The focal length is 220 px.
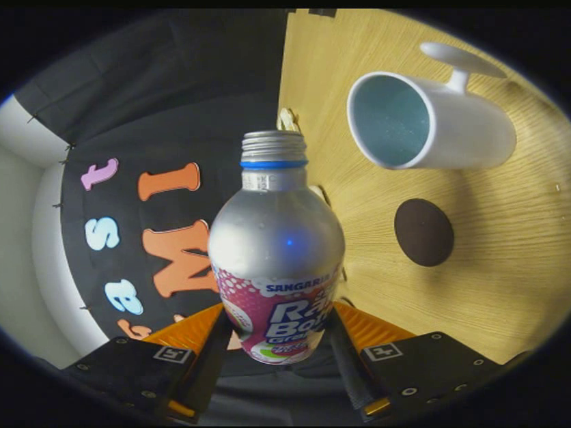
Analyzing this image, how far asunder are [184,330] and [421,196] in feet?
0.73

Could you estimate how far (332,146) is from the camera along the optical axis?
34.2cm

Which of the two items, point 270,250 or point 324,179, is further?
point 324,179

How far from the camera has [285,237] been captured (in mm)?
85

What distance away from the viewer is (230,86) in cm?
69.6

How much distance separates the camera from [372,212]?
0.29 metres

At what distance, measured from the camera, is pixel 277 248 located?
0.08 metres

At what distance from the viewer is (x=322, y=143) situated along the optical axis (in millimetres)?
376

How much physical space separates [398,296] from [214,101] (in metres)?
0.92

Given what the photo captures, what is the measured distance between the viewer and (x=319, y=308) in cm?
10.2

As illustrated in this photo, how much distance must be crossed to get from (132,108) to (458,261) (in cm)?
105.8

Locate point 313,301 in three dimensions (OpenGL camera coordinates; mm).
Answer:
(13, -46, -96)

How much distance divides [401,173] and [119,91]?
3.112ft

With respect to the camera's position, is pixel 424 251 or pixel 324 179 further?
pixel 324 179

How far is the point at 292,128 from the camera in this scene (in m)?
0.48

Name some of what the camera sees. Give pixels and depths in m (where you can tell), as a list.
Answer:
- cup (429, 122)
- bottle (275, 246): 0.084 m

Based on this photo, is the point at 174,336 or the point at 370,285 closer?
the point at 174,336

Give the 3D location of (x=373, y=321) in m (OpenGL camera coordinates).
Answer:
(0.050, -0.067, -0.102)
